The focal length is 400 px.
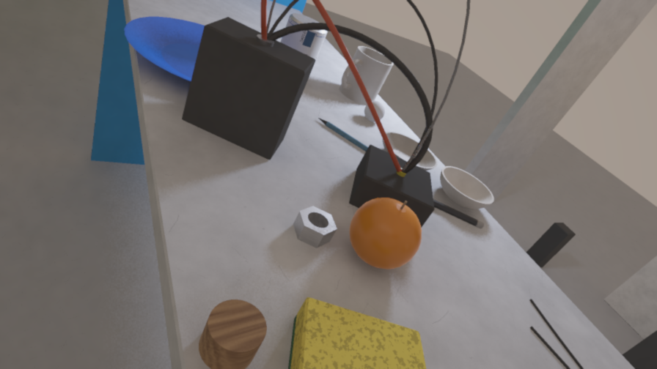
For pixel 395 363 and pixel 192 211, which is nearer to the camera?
pixel 395 363

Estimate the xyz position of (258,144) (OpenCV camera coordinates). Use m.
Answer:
(-0.089, -0.051, 0.510)

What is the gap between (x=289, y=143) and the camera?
0.576 m

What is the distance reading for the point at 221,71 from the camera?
47.0 cm

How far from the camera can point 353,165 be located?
0.604 meters

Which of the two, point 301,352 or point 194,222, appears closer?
point 301,352

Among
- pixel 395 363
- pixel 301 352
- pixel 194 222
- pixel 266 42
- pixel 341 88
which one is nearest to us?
pixel 301 352

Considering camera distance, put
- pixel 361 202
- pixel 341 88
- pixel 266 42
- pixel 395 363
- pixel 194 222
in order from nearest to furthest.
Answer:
pixel 395 363 < pixel 194 222 < pixel 266 42 < pixel 361 202 < pixel 341 88

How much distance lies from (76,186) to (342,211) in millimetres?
1080

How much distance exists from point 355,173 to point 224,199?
21.6cm

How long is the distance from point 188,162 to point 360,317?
10.09 inches

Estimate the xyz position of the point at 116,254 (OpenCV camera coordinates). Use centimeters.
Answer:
(-58.2, 19.2, 110.3)

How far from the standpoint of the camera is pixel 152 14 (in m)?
0.753

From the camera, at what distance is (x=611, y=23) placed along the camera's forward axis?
176.4 cm

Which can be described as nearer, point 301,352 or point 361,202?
point 301,352

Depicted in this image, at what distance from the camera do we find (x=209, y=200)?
415 mm

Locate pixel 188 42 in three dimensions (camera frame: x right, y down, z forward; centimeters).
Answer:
(-24.6, -25.0, 70.4)

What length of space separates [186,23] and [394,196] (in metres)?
0.507

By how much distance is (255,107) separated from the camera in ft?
1.594

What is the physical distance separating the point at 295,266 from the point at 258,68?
229 mm

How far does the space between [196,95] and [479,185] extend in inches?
18.49

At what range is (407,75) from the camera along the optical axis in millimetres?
502

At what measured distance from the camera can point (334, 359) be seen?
29.0cm
